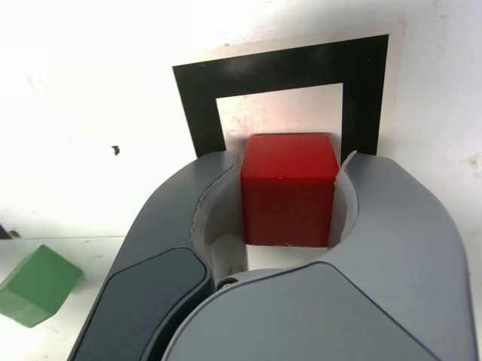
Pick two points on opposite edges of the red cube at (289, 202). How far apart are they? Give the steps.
Physical size ~ 5.6 cm
Edge pixels: (289, 133), (289, 246)
Apparent size = 246 - 133 = 113 px
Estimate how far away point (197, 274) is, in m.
0.07
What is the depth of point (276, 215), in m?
0.12
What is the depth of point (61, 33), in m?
0.14
